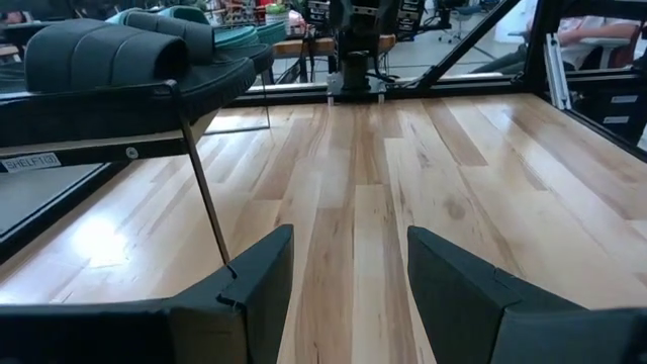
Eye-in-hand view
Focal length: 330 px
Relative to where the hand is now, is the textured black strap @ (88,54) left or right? From what I can see, left.
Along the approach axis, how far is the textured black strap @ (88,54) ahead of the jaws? Close to 0.112 m.
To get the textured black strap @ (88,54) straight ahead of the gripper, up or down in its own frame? It's up in the gripper's frame.
